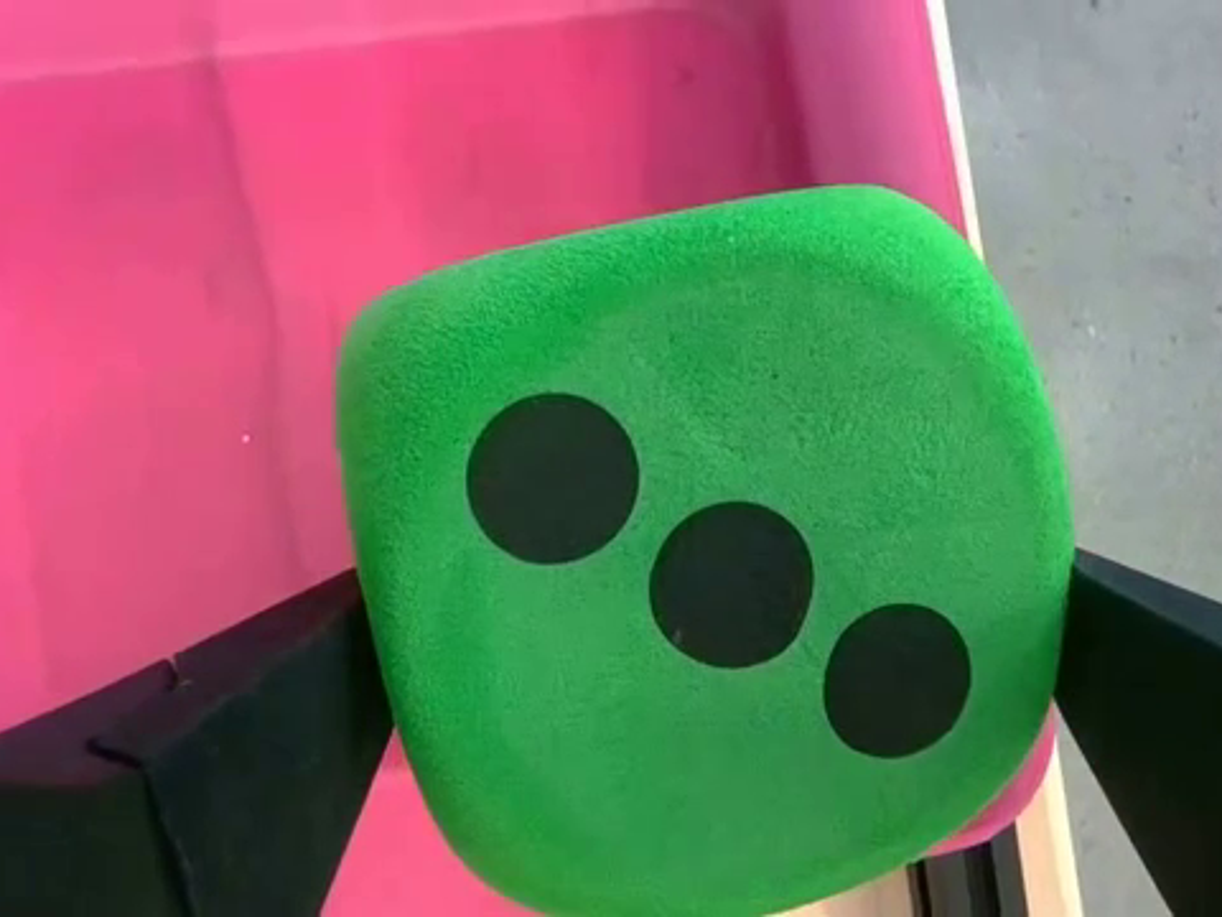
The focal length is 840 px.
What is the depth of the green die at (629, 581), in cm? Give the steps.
Actual size: about 7.5 cm
Endpoints: (377, 635), (1061, 489)
Apparent size = sqrt((1061 - 377)^2 + (635 - 489)^2) = 699 px
Distance = focal length * actual size / apparent size = 840 * 7.5 / 699 = 9.0 cm
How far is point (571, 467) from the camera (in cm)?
8.5
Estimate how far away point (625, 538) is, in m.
0.087
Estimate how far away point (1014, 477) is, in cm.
8.9
